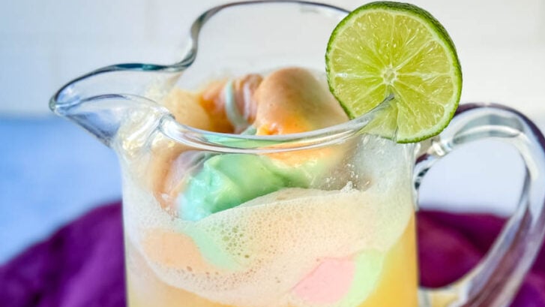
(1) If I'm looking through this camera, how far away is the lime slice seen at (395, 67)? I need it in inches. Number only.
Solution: 19.1
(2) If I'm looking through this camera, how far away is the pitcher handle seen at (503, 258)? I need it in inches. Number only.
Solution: 22.4
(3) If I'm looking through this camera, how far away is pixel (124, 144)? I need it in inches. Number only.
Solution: 19.5
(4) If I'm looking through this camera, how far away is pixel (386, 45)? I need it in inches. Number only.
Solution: 18.9
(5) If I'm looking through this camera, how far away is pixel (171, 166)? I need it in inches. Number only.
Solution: 18.9
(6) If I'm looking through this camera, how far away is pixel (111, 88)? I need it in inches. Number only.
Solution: 19.6
